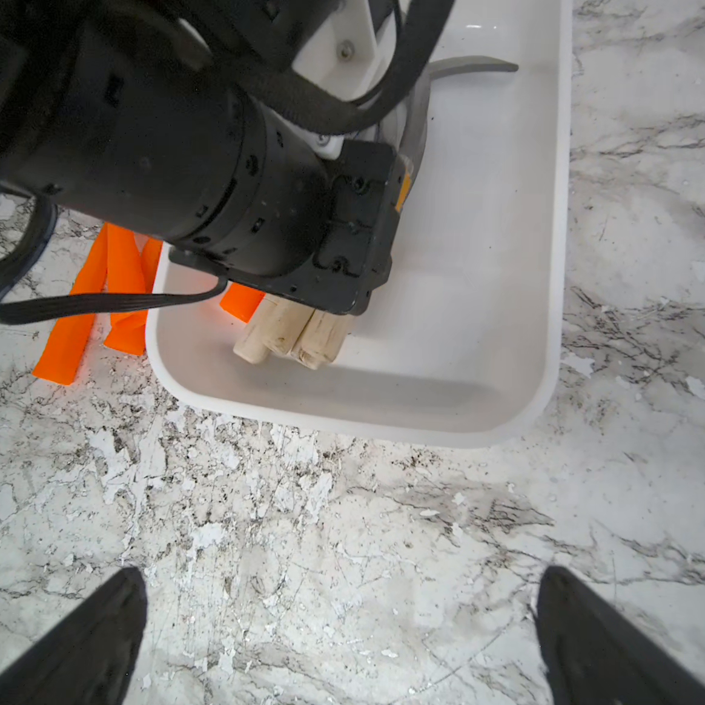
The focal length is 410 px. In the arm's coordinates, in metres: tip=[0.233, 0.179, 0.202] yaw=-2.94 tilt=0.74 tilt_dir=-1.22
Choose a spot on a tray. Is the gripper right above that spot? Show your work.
Tray: at (494, 239)
Going straight down, the gripper lands at: (370, 519)
Error right in the picture: about 0.099 m
Error up in the picture: about 0.189 m
Picture right, in the arm's axes = (cos(yaw), sin(yaw)) = (cos(-2.94), sin(-2.94)) = (-0.980, -0.200)
Picture up, in the arm's axes = (-sin(yaw), cos(yaw)) = (0.200, -0.980)
Move = error right * picture right + error up * picture up = 0.099 * (-0.980, -0.200) + 0.189 * (0.200, -0.980) = (-0.059, -0.205) m
New position = tip + move = (0.233, 0.179) + (-0.059, -0.205) = (0.174, -0.026) m
Length of the move = sqrt((-0.059)^2 + (-0.205)^2) = 0.213 m
Lined up (within 0.02 m)? 0.213 >= 0.02, so no
